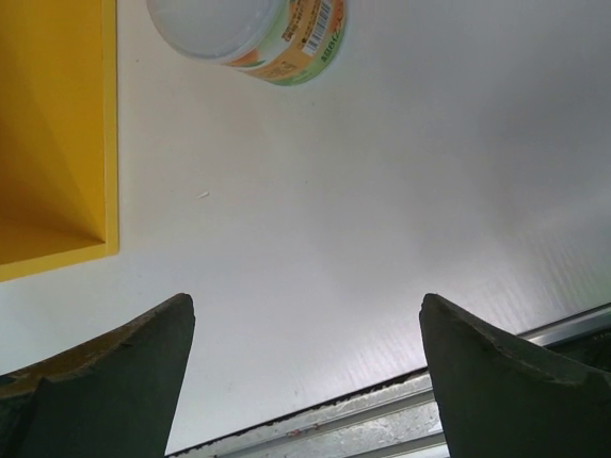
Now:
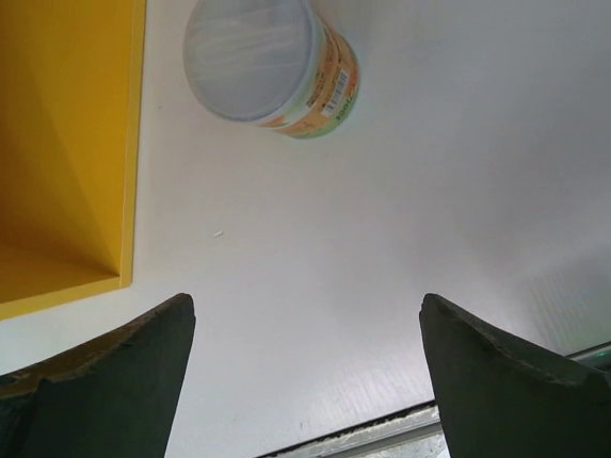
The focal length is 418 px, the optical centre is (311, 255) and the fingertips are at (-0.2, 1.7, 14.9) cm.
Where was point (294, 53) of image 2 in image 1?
out of view
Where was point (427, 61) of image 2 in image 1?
out of view
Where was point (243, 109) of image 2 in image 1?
[209, 43]
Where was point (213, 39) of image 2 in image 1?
out of view
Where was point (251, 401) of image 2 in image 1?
[244, 369]
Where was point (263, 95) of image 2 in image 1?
[231, 25]
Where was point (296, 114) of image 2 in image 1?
[272, 50]
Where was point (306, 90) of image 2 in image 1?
[279, 17]
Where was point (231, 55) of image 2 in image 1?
out of view
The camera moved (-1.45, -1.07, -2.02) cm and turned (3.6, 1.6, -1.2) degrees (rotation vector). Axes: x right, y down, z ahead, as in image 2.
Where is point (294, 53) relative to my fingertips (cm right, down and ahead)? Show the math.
In image 1: out of view, so can't triangulate
Depth by eye ≈ 19.8 cm
Right of the camera = (x − centre x) × depth ÷ focal length = (294 − 311) × 19.8 ÷ 418 = -0.8 cm
Down from the camera = (y − centre y) × depth ÷ focal length = (53 − 255) × 19.8 ÷ 418 = -9.6 cm
Offset = (right, down, depth) − fingertips = (-0.8, -9.6, 19.8) − (-0.2, 1.7, 14.9) = (-0.6, -11.3, 4.9) cm
If I closed now, would that point be between the fingertips? no
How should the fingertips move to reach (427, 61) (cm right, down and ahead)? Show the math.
In image 1: out of view, so can't triangulate
Depth by eye ≈ 25.3 cm
Right of the camera ≈ 7.1 cm
Down from the camera ≈ -11.9 cm
Offset = (right, down, depth) − fingertips = (7.1, -11.9, 25.3) − (-0.2, 1.7, 14.9) = (7.3, -13.6, 10.4) cm
If I closed now, would that point be between the fingertips? no
